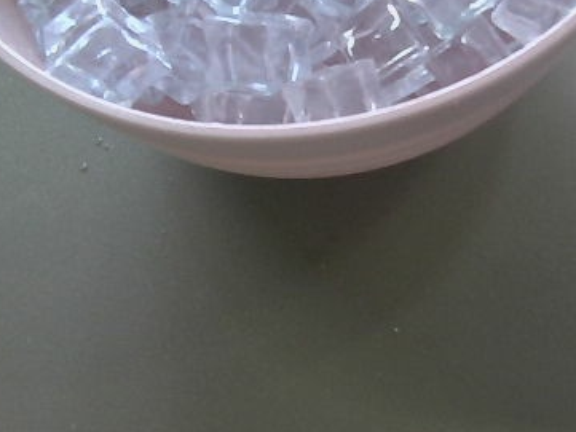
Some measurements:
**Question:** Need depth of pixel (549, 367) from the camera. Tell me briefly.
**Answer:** Close to 22.3 centimetres.

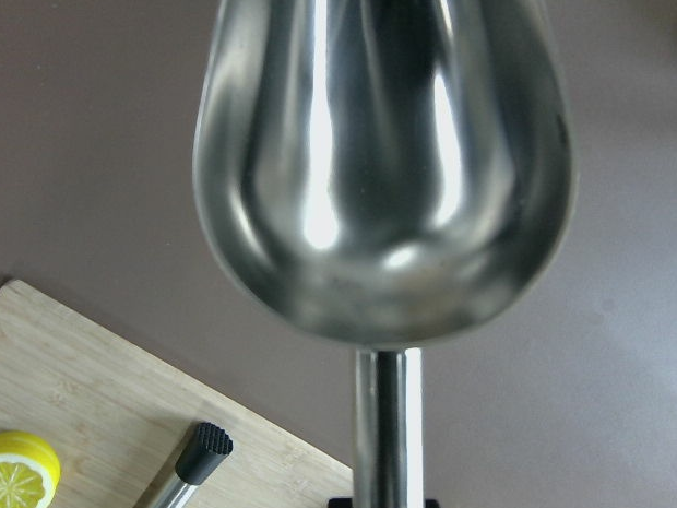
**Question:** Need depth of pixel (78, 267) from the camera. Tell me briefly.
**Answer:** Close to 35.8 centimetres.

